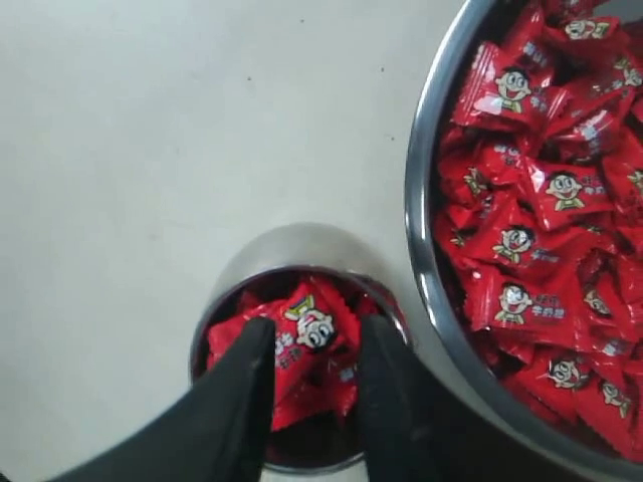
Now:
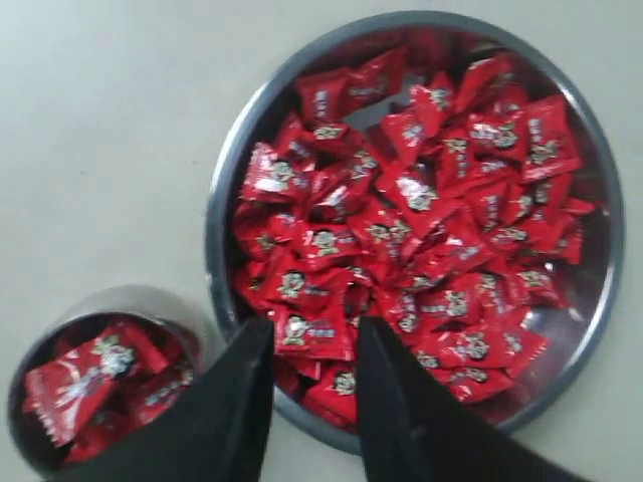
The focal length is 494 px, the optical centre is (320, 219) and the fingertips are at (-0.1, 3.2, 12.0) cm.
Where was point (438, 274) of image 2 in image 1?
out of view
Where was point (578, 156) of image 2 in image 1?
out of view
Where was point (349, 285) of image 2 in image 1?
[588, 252]
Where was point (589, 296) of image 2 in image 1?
out of view
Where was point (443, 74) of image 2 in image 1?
out of view
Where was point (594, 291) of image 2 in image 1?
out of view
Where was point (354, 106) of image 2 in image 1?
out of view
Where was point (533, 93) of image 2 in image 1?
out of view
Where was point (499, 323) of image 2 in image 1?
out of view
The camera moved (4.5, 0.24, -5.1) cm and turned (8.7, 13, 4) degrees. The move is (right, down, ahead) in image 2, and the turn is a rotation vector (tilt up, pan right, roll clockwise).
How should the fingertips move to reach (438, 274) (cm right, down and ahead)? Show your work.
Match in image 1: out of view, so can't triangulate
Estimated depth ≈ 27.2 cm
Right of the camera = (x − centre x) × depth ÷ focal length = (438 − 320) × 27.2 ÷ 494 = 6.5 cm
Down from the camera = (y − centre y) × depth ÷ focal length = (274 − 219) × 27.2 ÷ 494 = 3.0 cm
Offset = (right, down, depth) − fingertips = (6.5, 3.0, 27.2) − (-0.1, 3.2, 12.0) = (6.6, -0.2, 15.2) cm
Would closing now pinch that exact spot? no
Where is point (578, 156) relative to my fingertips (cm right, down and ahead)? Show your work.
Match in image 1: out of view, so can't triangulate
Estimated depth ≈ 29.1 cm
Right of the camera ≈ 15.0 cm
Down from the camera ≈ -3.7 cm
Offset = (right, down, depth) − fingertips = (15.0, -3.7, 29.1) − (-0.1, 3.2, 12.0) = (15.1, -6.9, 17.1) cm
Would closing now pinch that exact spot? no
